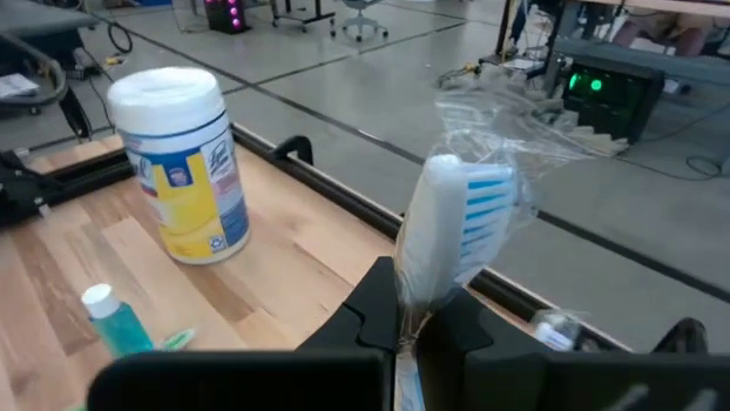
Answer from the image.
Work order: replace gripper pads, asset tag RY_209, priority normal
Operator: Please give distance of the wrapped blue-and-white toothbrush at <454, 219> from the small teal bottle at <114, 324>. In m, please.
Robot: 0.37 metres.
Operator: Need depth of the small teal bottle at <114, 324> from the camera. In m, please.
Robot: 0.34 metres.
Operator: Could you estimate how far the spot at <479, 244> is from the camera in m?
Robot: 0.08 metres.
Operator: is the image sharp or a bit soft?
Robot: It's a bit soft, with fine details smeared.
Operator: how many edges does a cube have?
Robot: 12 edges
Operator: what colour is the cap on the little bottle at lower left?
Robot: white
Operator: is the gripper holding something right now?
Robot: yes, it is
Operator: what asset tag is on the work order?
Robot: RY_209
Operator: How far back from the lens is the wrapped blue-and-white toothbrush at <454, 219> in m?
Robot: 0.07 metres.
